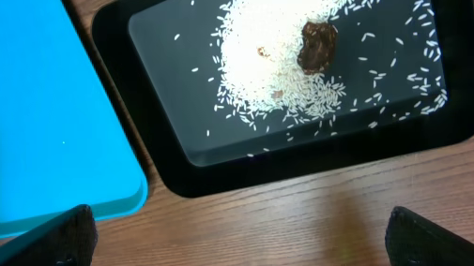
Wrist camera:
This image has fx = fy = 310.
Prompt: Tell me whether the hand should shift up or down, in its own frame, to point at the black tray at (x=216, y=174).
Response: down

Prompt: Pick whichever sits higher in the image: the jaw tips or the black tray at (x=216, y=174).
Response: the black tray at (x=216, y=174)

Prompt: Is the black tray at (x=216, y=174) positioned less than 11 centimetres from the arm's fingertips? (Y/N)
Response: N

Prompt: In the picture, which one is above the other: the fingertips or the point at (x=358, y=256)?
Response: the fingertips

